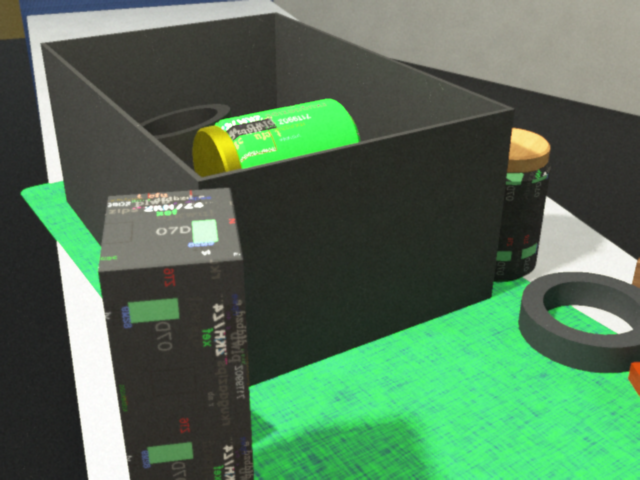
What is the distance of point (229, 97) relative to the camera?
89.8cm

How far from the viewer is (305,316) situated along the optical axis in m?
0.579

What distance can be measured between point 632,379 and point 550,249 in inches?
8.08

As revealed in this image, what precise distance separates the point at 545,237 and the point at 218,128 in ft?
1.130

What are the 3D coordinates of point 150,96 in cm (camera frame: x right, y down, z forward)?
(-18.1, -15.3, 84.8)

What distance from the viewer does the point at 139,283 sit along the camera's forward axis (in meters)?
0.337

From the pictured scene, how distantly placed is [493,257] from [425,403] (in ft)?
0.521

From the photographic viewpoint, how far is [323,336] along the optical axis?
1.959ft

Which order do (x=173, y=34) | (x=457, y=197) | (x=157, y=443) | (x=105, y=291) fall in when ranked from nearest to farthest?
(x=105, y=291) < (x=157, y=443) < (x=457, y=197) < (x=173, y=34)

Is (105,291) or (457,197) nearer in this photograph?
(105,291)

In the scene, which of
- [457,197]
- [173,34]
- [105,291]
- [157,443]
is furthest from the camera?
[173,34]

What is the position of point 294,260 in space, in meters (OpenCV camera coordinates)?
(-0.018, 0.014, 0.551)

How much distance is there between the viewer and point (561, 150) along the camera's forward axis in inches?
125.39

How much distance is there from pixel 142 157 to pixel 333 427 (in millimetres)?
234

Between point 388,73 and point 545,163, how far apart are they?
0.165 metres

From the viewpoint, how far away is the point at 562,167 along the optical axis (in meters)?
3.034

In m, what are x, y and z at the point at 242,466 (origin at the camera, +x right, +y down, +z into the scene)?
(-0.038, 0.112, 0.395)

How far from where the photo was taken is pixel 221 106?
749 millimetres

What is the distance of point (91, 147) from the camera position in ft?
2.285

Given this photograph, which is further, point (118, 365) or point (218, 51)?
point (218, 51)

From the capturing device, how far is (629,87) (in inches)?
139.10

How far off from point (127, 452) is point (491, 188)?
1.197 feet
